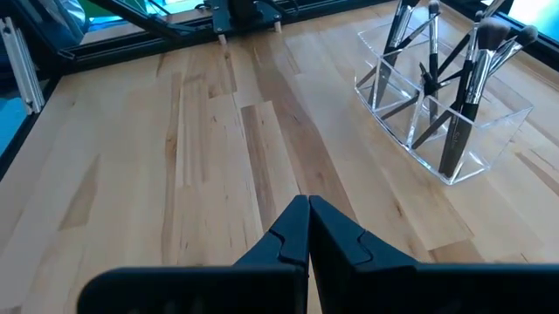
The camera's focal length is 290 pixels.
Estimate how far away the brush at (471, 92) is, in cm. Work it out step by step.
Physical size ≈ 13.3 cm
Opposite edges: (443, 172), (497, 20)
Size in pixels = √((497 - 443)² + (172 - 20)²) = 161 px
Distance from the camera = focal length × physical size / size in pixels = 290 × 13.3 / 161 = 24.0 cm
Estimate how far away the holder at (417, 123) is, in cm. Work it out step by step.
Physical size ≈ 15.8 cm
Opposite edges: (377, 60), (500, 152)
Size in pixels = √((500 - 377)² + (152 - 60)²) = 154 px
Distance from the camera = focal length × physical size / size in pixels = 290 × 15.8 / 154 = 29.8 cm
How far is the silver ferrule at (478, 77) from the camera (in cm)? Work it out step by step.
Physical size ≈ 4.4 cm
Opposite edges: (472, 103), (486, 50)
Size in pixels = √((486 - 472)² + (103 - 50)²) = 55 px
Distance from the camera = focal length × physical size / size in pixels = 290 × 4.4 / 55 = 23.2 cm
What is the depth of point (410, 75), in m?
0.388
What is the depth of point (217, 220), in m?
0.275
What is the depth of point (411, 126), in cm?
31.5
